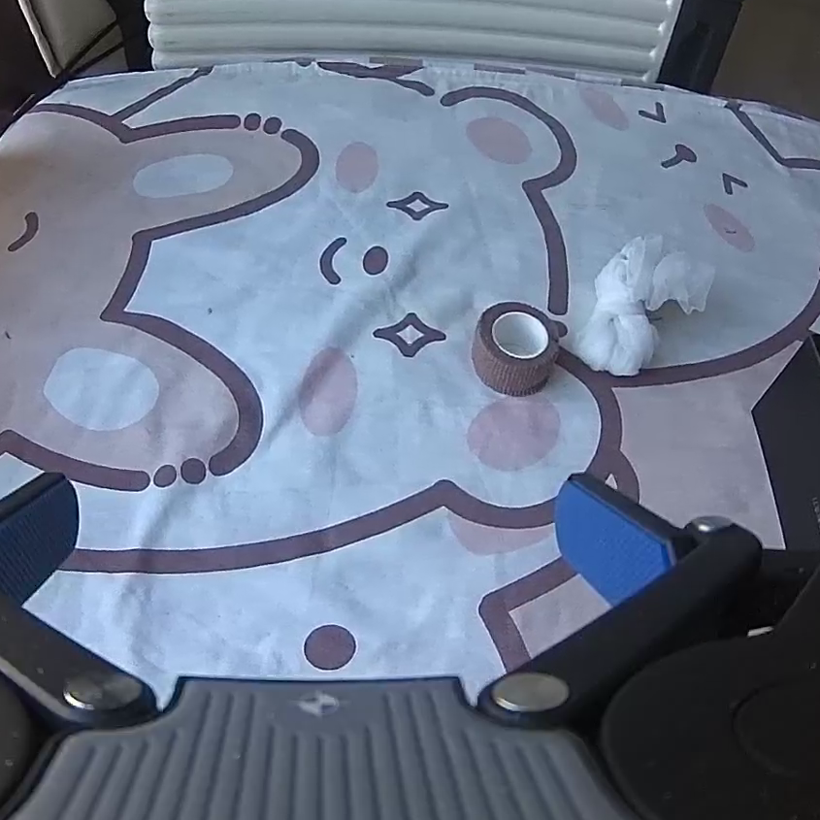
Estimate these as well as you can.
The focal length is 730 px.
Check whether the brown tape roll measures more than 6.3 centimeters from side to side. (yes/no)
No
depth of the brown tape roll
Tell me briefly.
Estimated at 37.2 centimeters.
Measure the straight-line distance from the brown tape roll @ x=514, y=349 to the bear-print cloth @ x=208, y=292. Tell me briefly.
Close to 17.3 centimeters.
